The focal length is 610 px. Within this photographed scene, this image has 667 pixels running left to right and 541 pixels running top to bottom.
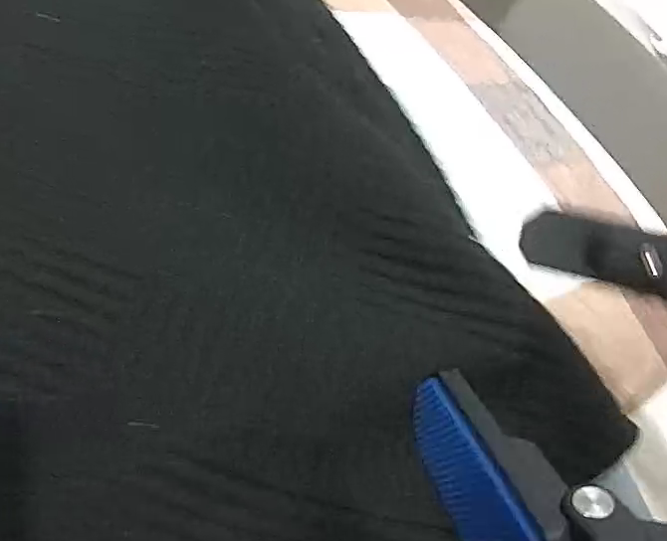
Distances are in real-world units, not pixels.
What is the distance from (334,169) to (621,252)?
10.0 centimetres

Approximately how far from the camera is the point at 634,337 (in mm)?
275

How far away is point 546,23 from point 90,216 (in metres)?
0.426

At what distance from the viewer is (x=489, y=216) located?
285 mm

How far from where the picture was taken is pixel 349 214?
20.5cm

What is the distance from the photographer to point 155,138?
0.191m

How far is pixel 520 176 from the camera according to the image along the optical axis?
31.4 cm

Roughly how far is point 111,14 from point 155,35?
0.022 meters

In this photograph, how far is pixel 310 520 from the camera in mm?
143

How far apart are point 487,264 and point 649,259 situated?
0.199 ft

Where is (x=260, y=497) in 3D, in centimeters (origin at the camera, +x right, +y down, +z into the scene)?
(-1.6, 5.6, 14.2)

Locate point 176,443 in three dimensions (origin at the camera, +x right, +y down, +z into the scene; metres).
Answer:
(-0.037, 0.043, 0.143)

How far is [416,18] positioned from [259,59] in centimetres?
19.7

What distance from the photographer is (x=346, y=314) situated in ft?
0.611

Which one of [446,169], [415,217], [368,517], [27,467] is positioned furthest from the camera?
[446,169]

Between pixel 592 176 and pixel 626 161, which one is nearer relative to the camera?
pixel 592 176

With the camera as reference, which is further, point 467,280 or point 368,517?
point 467,280

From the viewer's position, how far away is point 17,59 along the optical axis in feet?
0.617

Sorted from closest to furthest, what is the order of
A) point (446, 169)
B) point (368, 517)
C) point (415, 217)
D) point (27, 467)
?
point (27, 467) → point (368, 517) → point (415, 217) → point (446, 169)

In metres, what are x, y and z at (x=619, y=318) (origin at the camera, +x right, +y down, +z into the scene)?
(0.142, 0.026, 0.279)

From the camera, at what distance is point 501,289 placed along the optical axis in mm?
204

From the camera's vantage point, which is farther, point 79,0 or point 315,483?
point 79,0

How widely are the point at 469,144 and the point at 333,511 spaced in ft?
0.725
